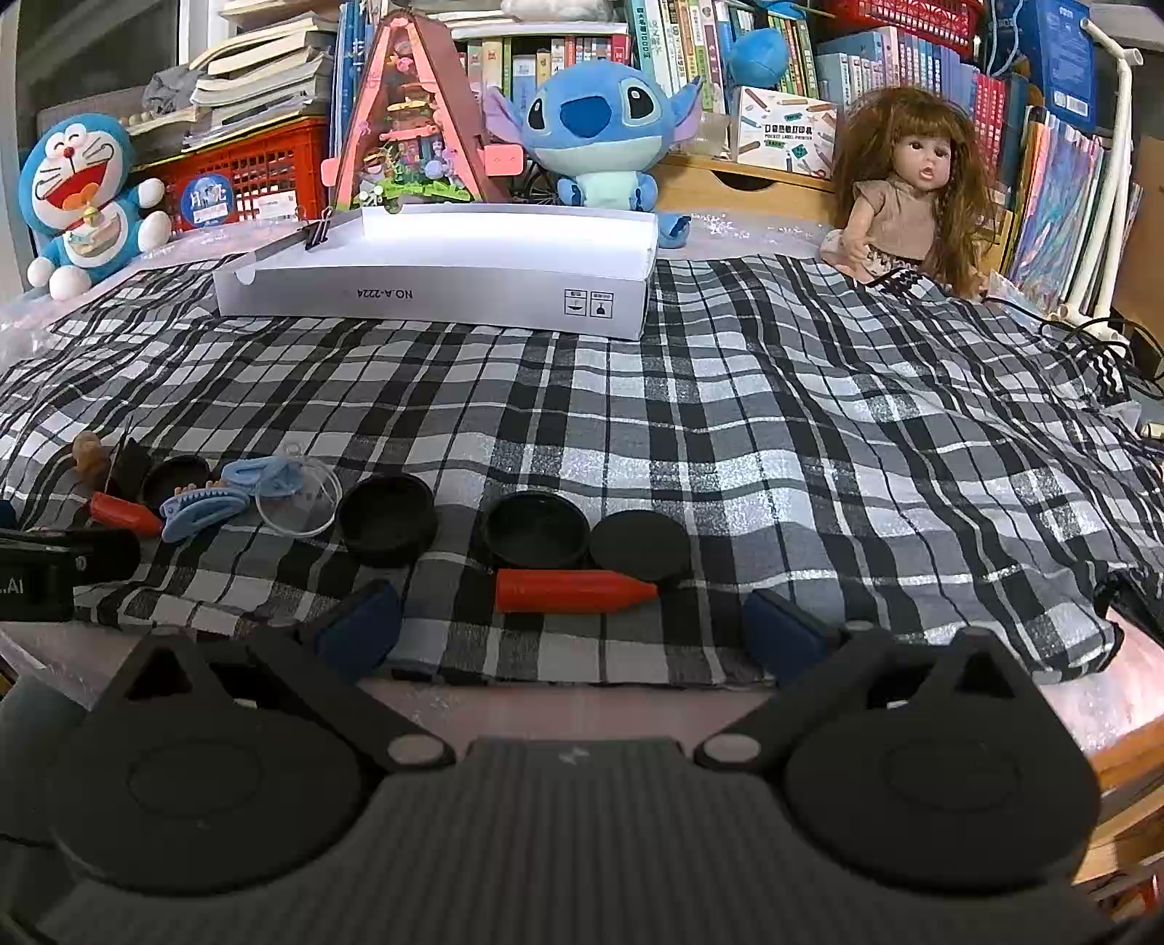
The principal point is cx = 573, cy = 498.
(1) Give the 3D coordinates of the doll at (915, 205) relative to the camera origin, in inches, with the axis convention x right, y down, z forward.
Solution: (13.7, -10.4, 16.9)
(2) Please provide the camera-relative position of the Stitch plush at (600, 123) as an (x, y, z) triple in inches, using the convention x right, y down, z forward.
Solution: (0.9, -11.9, 16.3)
